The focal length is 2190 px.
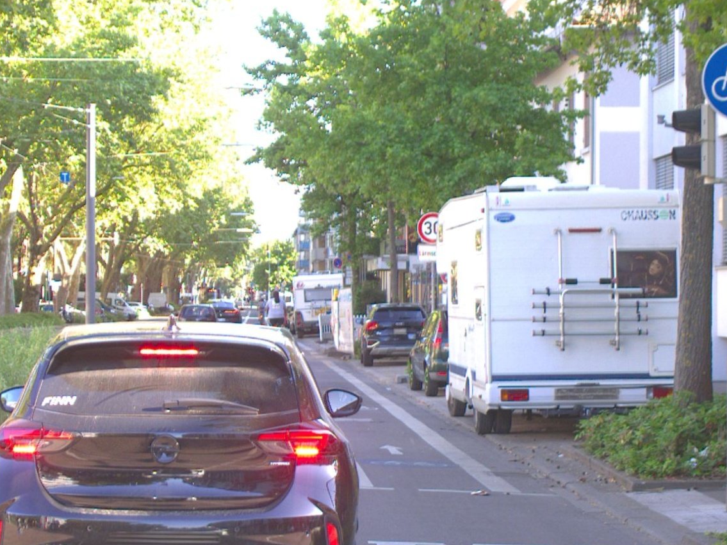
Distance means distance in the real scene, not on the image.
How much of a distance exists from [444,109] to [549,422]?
18444 millimetres

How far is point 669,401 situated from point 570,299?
1.58 meters

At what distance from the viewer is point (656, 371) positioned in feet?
79.9

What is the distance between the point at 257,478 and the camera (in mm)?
8826

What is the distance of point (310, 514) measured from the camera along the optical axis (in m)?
8.92

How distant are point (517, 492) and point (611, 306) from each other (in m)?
5.24

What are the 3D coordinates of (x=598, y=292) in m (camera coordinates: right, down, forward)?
(2.57, 0.21, 24.19)

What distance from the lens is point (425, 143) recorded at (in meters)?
42.0

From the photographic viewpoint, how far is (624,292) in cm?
2431

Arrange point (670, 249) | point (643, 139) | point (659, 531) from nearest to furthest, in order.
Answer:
1. point (659, 531)
2. point (670, 249)
3. point (643, 139)

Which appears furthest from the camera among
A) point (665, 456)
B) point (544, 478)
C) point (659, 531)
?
point (544, 478)

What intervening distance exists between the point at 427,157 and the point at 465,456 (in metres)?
18.1

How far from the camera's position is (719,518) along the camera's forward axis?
1711 cm

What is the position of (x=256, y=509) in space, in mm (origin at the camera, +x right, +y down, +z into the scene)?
(-436, 964, 8956)

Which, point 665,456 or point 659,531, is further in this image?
point 665,456

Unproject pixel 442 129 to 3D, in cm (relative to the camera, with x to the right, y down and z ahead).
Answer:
(155, -279, 4331)

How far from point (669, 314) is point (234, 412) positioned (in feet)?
52.0

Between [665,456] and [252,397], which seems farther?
[665,456]

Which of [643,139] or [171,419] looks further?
[643,139]

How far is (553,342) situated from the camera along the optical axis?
24193mm

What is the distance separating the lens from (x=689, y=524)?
54.3 feet

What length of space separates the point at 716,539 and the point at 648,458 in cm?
407

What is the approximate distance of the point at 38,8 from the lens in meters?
44.0
